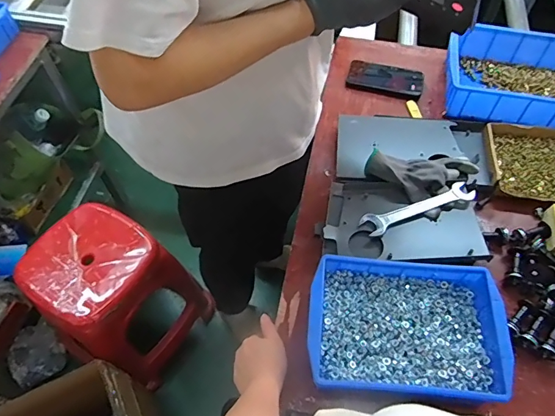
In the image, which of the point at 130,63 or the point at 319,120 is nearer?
the point at 130,63

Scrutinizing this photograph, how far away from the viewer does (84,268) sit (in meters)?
1.059

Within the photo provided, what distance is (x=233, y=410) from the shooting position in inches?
16.27

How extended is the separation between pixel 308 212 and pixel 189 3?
0.396m

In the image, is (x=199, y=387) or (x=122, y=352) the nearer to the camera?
(x=122, y=352)

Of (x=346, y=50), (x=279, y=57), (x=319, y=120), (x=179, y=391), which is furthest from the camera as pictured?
(x=179, y=391)

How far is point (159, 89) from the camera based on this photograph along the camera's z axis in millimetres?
466

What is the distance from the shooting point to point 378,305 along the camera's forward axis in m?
0.603

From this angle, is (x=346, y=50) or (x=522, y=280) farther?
(x=346, y=50)

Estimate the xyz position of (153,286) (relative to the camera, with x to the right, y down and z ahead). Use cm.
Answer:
(-31.2, 19.8, 111.0)

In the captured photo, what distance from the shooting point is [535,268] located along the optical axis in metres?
0.639

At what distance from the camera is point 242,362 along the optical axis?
587mm

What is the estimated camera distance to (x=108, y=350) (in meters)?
1.059

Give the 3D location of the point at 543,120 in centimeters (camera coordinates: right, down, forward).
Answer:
(50.8, -16.7, 80.0)

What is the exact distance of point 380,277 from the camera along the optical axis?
62.4 centimetres

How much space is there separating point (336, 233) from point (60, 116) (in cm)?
101.7

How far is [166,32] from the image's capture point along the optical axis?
433 mm

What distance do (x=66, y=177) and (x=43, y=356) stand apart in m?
0.550

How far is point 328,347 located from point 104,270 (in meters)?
0.684

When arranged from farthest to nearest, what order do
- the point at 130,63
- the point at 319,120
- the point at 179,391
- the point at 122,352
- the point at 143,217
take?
the point at 143,217
the point at 179,391
the point at 122,352
the point at 319,120
the point at 130,63

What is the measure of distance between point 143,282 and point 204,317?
1.342 feet

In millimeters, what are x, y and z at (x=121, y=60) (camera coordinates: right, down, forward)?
(-152, -145, 431)

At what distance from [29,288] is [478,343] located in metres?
0.969
